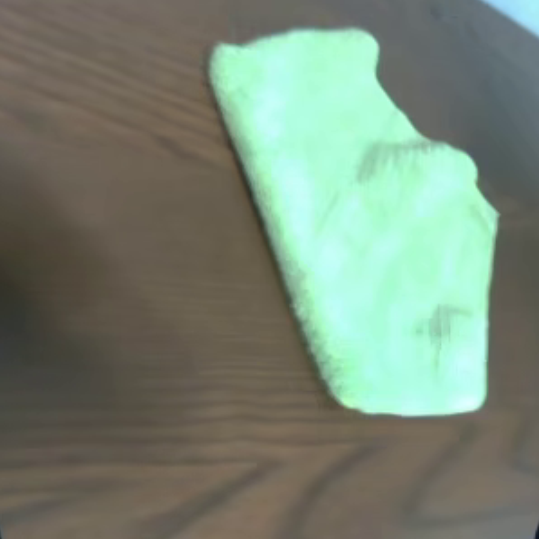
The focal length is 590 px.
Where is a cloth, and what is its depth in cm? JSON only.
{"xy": [378, 217], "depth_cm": 44.6}
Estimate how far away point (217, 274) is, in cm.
33.4
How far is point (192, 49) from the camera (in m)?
0.38
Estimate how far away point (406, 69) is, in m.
0.56
